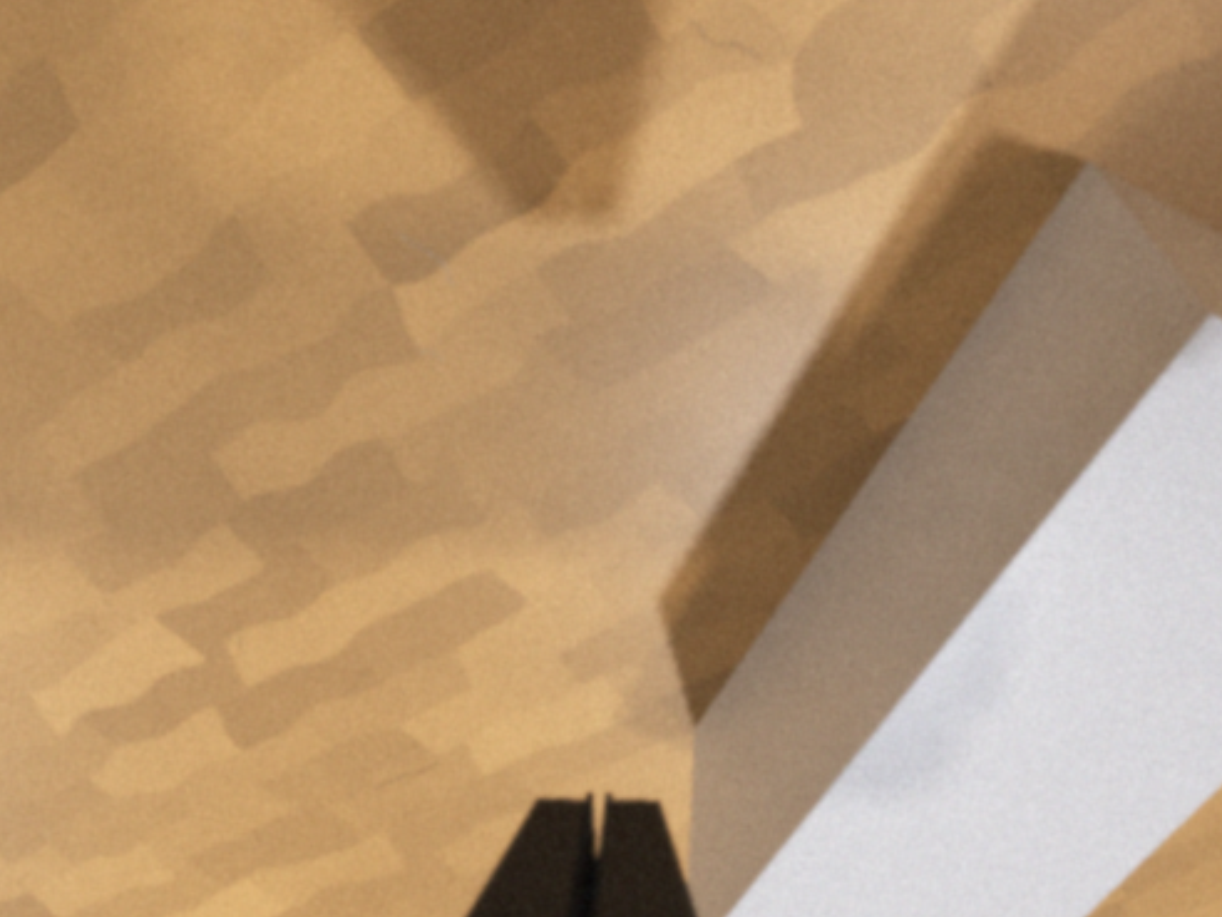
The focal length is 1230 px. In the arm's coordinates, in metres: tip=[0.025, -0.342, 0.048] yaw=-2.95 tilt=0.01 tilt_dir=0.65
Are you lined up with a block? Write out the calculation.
Block: at (1061, 617)
Spot straight below the gripper: (649, 466)
Offset right in the image ≈ 0.047 m
Offset up in the image ≈ 0.010 m (as if seen from straight overhead; perspective puts the point's pixel below the landing spot)
Image right, in the arm's axes = (cos(yaw), sin(yaw)) = (cos(-2.95), sin(-2.95)) = (-0.982, -0.190)
Image up, in the arm's axes = (-sin(yaw), cos(yaw)) = (0.190, -0.982)
Move = offset right * image right + offset up * image up = 0.047 * (-0.982, -0.190) + 0.010 * (0.190, -0.982) = (-0.044, -0.019) m
Target = tip + move = (0.025, -0.342) + (-0.044, -0.019) = (-0.019, -0.361) m
Distance to move = sqrt((-0.044)^2 + (-0.019)^2) = 0.048 m
Lined up (within 0.02 m)? 0.048 >= 0.02, so no
